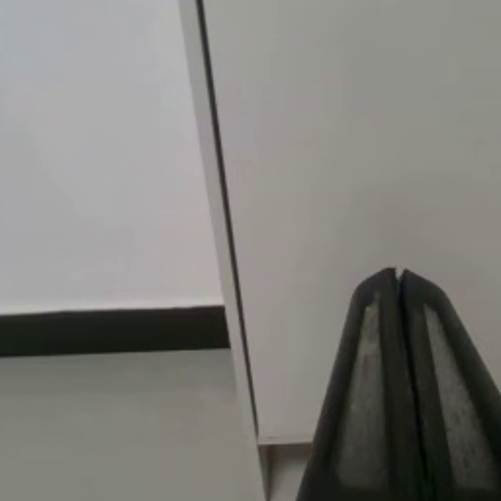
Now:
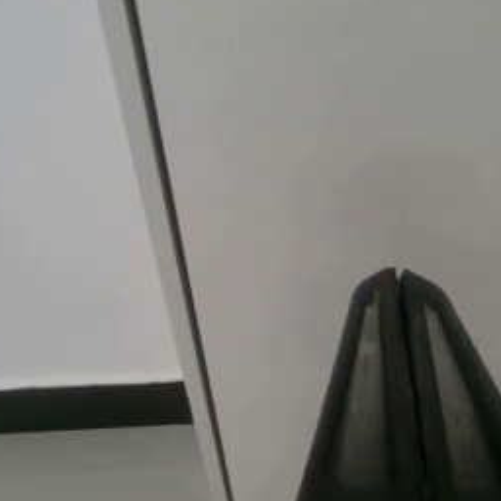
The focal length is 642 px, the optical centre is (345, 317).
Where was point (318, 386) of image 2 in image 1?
[328, 240]
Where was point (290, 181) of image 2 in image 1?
[312, 60]
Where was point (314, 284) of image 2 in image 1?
[327, 148]
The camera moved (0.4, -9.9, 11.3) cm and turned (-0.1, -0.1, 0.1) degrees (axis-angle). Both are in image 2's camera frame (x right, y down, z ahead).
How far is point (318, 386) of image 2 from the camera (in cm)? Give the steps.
Same point in image 1: (328, 240)
Lens distortion: small
Without the rotation = (328, 240) rotated by (0.1, 0.1, -0.1) degrees = (329, 239)
Disparity in y = 239 - 386 = -147 px
Pixels from centre = 239 - 317 = -78 px
Depth = (focal length * move down - pixels from centre * move ahead) / disparity = (642 * (-9.9) - (-78) * 11.3) / (-147) = (-6355.8 - (-881.4)) / (-147) = -5474.4 / (-147) = 37.2 cm
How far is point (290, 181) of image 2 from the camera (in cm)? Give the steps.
Same point in image 1: (312, 60)
Lens distortion: small
Without the rotation = (312, 60) rotated by (0.1, 0.1, -0.1) degrees = (313, 59)
Disparity in y = 59 - 181 = -122 px
Pixels from centre = 59 - 317 = -258 px
Depth = (focal length * move down - pixels from centre * move ahead) / disparity = (642 * (-9.9) - (-258) * 11.3) / (-122) = (-6355.8 - (-2915.4)) / (-122) = -3440.4 / (-122) = 28.2 cm
